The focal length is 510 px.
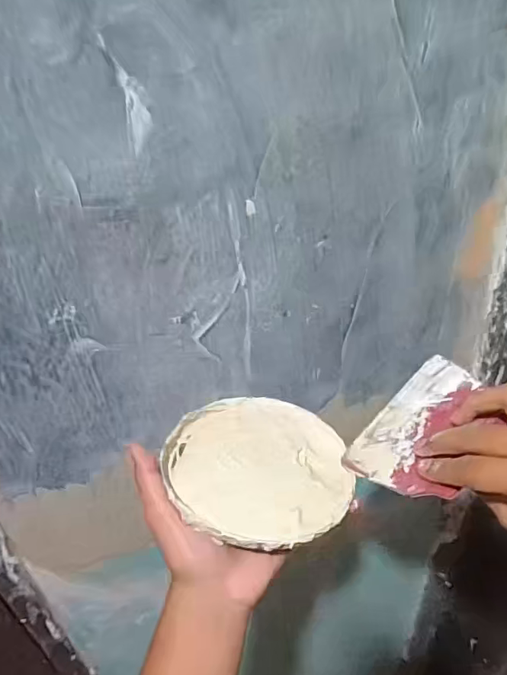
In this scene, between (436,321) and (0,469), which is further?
(436,321)

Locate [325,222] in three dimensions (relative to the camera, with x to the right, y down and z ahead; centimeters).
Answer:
(6.6, -10.0, 47.1)

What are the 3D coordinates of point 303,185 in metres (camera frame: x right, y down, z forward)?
(0.043, -0.124, 0.445)

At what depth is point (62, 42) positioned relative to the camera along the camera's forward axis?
35.7 cm

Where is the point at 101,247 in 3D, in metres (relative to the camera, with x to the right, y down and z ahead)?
(-0.118, -0.068, 0.427)

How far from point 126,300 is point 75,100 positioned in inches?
5.85

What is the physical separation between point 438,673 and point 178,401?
115.3 centimetres

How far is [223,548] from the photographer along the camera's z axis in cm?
35.5

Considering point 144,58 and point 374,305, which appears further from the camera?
point 374,305

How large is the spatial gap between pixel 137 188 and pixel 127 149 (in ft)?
0.09

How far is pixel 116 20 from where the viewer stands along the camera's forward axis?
0.36 meters

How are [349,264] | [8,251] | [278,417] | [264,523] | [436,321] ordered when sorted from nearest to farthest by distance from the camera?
[264,523] → [8,251] → [278,417] → [349,264] → [436,321]

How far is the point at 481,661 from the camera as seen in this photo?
2.940ft

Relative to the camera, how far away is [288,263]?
18.93 inches

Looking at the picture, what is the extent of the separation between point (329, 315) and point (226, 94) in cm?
21.9

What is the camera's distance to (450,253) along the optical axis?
524 mm

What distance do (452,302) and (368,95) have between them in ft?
0.79

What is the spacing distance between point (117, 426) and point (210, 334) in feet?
0.44

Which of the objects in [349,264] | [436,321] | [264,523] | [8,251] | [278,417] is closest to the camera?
[264,523]

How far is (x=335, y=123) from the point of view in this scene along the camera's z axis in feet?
1.40

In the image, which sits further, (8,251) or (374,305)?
(374,305)

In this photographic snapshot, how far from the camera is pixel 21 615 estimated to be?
622 millimetres

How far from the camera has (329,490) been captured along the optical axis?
0.39 meters
